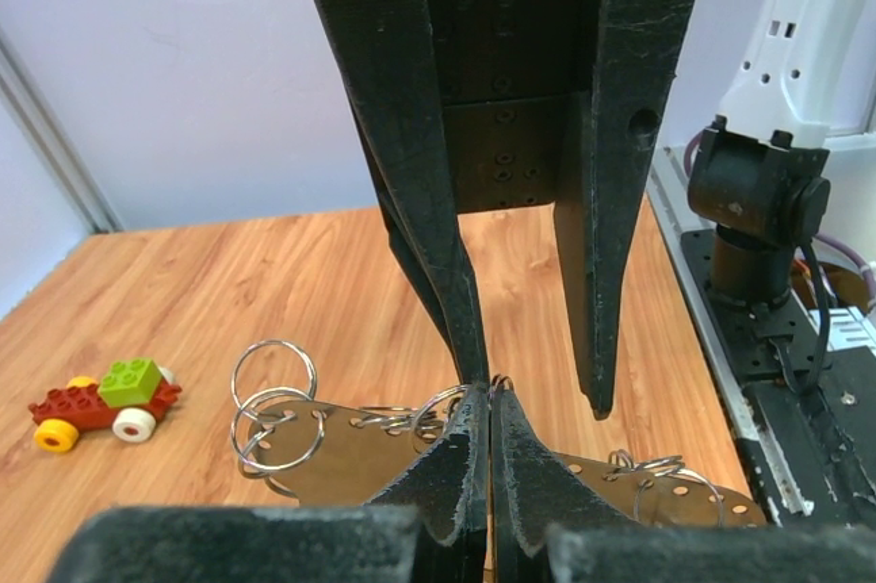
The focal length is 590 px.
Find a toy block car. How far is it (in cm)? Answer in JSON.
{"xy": [75, 411], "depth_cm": 45.8}
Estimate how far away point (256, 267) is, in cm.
64.2
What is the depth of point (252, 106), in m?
0.71
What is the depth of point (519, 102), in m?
0.16
